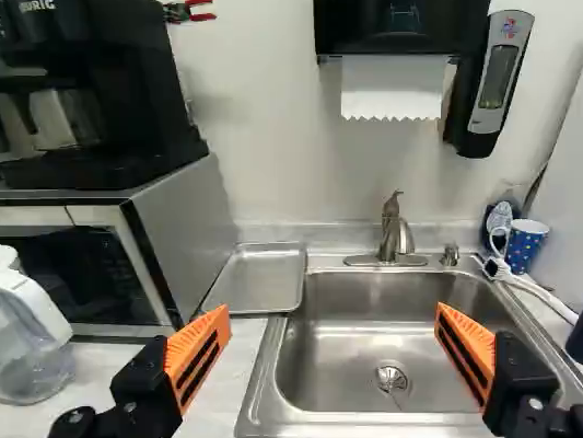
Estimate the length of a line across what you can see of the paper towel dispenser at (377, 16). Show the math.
Physical span ≈ 28.8 cm
Opposite edges: (314, 16), (486, 16)
Apparent span = 486 − 314 = 172 px
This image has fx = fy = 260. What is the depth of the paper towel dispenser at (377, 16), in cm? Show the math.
Distance from the camera = focal length × physical span ÷ apparent span = 260 × 28.8 ÷ 172 = 43.5 cm
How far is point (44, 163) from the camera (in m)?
0.45
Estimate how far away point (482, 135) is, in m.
0.63
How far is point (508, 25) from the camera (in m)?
0.52
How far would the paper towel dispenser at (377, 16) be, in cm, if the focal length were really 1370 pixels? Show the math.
Distance from the camera = focal length × physical span ÷ apparent span = 1370 × 28.8 ÷ 172 = 229.4 cm
